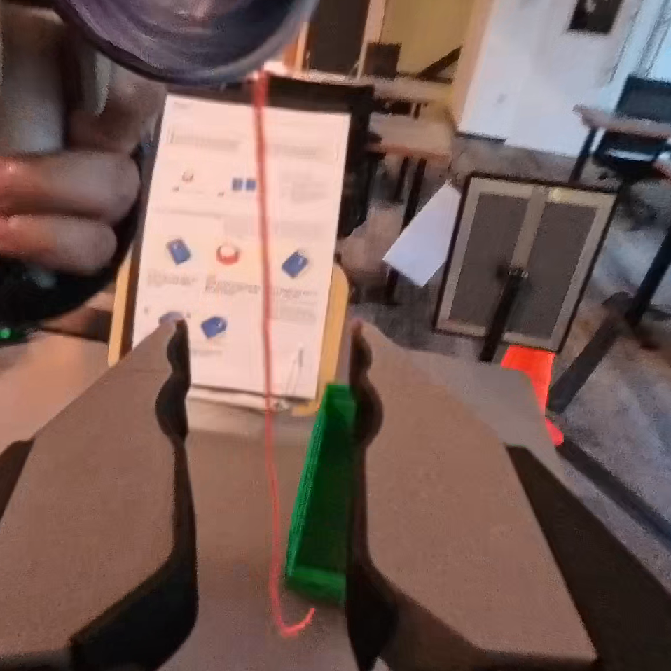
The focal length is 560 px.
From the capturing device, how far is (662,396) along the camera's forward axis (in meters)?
2.65

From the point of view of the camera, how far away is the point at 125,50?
0.355 feet

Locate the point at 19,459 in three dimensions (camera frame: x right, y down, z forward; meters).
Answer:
(-0.050, 0.020, 0.083)

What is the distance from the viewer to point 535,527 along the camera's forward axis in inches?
3.17

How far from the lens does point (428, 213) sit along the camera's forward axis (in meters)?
2.80

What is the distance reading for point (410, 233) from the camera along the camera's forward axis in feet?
9.22

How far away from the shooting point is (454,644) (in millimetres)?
63

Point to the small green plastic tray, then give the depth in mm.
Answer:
[323, 499], 736 mm

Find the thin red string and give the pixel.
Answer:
[263, 288]

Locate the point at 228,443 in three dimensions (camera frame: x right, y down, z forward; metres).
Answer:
(-0.162, 0.162, 0.808)

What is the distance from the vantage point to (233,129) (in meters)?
0.88

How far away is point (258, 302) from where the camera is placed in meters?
0.84
